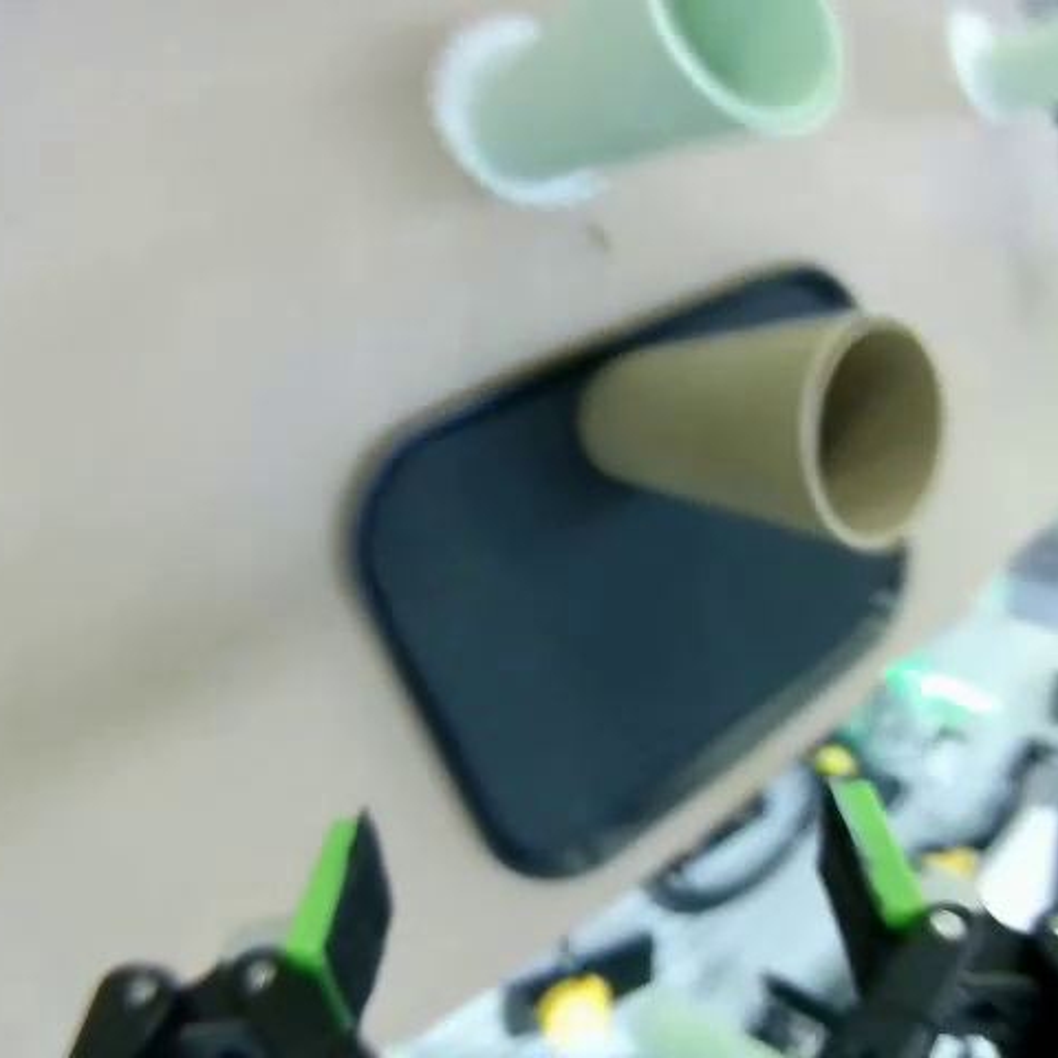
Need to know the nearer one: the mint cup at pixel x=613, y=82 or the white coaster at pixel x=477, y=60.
The mint cup

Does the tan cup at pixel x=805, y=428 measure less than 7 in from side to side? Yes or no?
Yes

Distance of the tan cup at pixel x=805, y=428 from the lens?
10.2 in

